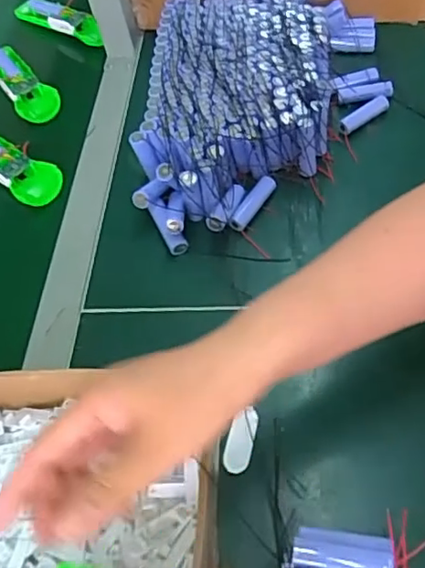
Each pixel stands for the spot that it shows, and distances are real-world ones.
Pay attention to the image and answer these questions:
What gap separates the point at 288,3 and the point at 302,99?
0.186 metres

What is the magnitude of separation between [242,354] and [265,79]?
370 millimetres

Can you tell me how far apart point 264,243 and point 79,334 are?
0.194 m

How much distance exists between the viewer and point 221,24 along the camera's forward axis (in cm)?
65.4

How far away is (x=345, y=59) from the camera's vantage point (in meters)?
0.699

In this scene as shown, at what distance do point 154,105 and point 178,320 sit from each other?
0.232m

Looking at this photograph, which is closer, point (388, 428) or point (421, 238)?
point (421, 238)

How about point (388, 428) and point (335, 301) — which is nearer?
point (335, 301)

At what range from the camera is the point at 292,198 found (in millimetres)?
592

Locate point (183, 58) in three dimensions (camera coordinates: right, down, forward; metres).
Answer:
(-0.034, -0.257, 0.624)

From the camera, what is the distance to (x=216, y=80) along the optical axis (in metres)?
0.597

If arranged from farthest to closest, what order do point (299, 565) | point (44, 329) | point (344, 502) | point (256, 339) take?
point (44, 329) → point (344, 502) → point (299, 565) → point (256, 339)

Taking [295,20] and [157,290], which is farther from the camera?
[295,20]

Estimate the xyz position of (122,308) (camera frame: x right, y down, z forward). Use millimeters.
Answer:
(-84, 21, 549)

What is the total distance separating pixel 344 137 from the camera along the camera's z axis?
61.7 centimetres

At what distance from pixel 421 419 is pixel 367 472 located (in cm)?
6.0

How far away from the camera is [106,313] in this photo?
0.549 m

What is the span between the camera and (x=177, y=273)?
1.818 feet

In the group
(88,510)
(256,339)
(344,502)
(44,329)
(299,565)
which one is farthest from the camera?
(44,329)

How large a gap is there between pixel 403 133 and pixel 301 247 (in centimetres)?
19.2

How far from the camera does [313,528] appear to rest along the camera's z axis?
429 mm

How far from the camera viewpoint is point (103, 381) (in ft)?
1.058

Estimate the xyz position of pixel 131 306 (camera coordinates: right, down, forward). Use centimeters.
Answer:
(-7.6, 2.0, 54.9)
